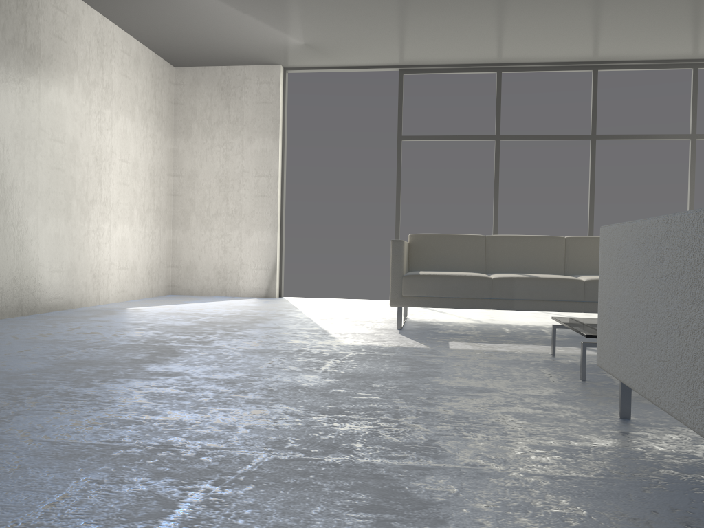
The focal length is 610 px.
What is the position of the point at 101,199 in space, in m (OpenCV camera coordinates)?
(-2.18, -0.56, 5.30)

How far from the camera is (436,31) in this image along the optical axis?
5467mm

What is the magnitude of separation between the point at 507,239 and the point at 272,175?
9.75 ft

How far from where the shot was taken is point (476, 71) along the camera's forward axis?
21.0ft

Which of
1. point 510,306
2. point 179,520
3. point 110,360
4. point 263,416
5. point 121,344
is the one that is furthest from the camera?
point 510,306

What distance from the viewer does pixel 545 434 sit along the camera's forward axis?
1.70 metres

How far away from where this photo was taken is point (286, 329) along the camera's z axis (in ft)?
12.8

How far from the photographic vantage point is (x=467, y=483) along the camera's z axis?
1.31 meters

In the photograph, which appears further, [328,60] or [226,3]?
[328,60]

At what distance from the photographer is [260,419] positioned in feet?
5.84

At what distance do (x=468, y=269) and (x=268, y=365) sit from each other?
2279mm

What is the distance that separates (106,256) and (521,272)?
11.6ft

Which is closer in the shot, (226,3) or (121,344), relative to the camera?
(121,344)

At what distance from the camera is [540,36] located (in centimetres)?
551

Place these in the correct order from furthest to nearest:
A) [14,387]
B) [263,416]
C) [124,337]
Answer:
[124,337], [14,387], [263,416]

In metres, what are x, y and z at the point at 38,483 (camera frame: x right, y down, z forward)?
(-0.65, 0.45, 1.26)

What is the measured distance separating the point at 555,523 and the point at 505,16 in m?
4.78

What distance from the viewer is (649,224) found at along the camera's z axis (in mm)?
1458

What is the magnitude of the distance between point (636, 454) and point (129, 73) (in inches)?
218

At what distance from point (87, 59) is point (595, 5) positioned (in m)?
4.13

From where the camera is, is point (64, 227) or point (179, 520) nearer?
point (179, 520)

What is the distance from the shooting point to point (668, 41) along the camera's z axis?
5.58 meters

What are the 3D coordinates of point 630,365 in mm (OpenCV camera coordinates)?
(718, 261, 1570)
